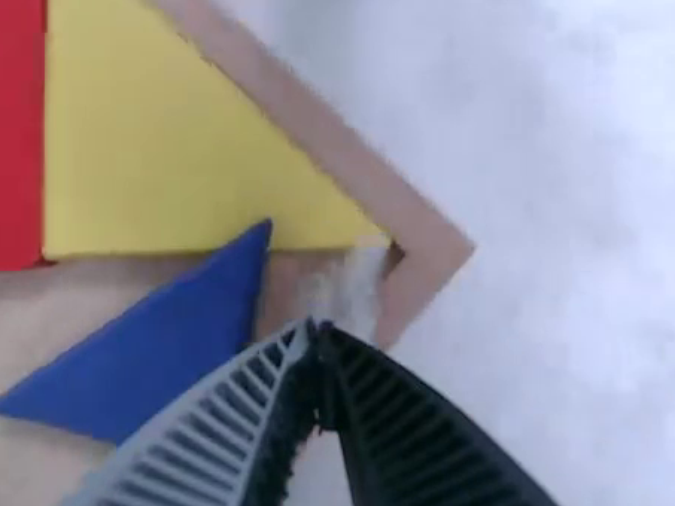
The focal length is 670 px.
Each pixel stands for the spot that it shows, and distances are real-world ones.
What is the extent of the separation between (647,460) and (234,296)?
3.58 inches

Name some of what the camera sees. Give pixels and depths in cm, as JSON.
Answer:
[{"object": "tray", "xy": [420, 270], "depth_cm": 13.9}]

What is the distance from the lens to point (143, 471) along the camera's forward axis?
3.62 inches

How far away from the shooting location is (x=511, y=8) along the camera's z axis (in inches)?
5.65

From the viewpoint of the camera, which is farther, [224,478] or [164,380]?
[164,380]

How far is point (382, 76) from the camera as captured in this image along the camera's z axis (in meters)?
0.145

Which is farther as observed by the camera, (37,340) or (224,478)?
(37,340)

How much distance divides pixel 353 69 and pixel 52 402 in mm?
94

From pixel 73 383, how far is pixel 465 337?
0.081 m

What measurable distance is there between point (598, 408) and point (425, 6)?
93mm

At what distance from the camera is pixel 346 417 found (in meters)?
0.106

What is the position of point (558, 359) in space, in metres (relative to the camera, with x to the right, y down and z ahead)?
(0.046, 0.022, 0.141)

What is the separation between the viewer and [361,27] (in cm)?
14.6

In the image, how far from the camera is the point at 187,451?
9.4cm

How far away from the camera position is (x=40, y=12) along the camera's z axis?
0.142m

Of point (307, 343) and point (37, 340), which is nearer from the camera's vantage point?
point (307, 343)

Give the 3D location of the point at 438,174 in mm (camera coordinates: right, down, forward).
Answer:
(22, -17, 144)

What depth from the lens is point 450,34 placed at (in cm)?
14.4
